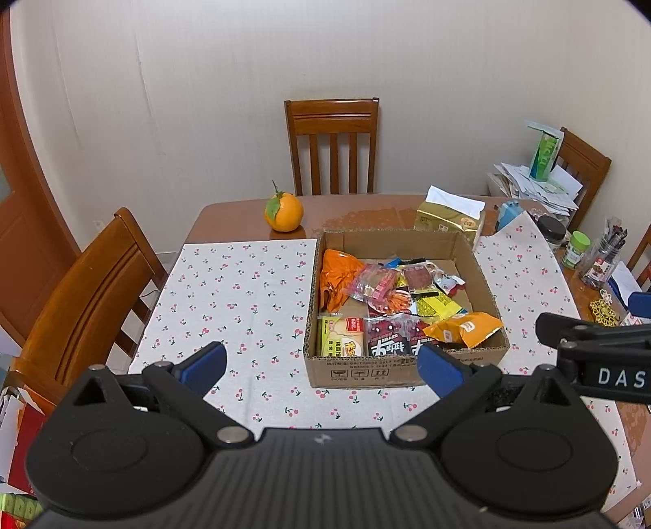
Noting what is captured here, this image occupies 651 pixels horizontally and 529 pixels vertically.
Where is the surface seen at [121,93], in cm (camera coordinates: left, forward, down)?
(94.2, 99.8, -84.5)

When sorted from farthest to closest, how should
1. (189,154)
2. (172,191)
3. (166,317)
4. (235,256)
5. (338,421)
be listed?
(172,191) > (189,154) > (235,256) > (166,317) > (338,421)

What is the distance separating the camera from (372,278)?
451 millimetres

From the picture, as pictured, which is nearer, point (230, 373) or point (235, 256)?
point (230, 373)

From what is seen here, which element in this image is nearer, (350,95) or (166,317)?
(166,317)

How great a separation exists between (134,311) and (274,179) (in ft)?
3.289

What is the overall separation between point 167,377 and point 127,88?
152.7 cm

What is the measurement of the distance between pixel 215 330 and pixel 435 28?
1.319m

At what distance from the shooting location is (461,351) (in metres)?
0.310

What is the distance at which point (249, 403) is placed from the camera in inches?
14.15

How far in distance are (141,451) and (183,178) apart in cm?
154.5

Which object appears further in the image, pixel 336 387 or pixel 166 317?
pixel 166 317

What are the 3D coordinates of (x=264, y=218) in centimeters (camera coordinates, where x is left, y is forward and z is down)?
(12.9, 66.7, -12.4)

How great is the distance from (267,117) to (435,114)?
732mm

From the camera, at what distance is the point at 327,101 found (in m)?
1.068

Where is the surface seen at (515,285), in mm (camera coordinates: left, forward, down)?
(-360, 483, 22)

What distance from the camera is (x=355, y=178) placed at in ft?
4.182

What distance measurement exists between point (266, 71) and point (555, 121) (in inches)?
55.67

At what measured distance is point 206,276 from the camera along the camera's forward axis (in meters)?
0.538

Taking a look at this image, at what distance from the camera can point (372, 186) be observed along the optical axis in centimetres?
127.4

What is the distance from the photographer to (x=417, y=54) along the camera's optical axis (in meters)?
0.957

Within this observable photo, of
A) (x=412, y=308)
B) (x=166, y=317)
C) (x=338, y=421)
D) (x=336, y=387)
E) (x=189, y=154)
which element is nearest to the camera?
(x=338, y=421)

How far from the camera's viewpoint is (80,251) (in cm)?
155.1
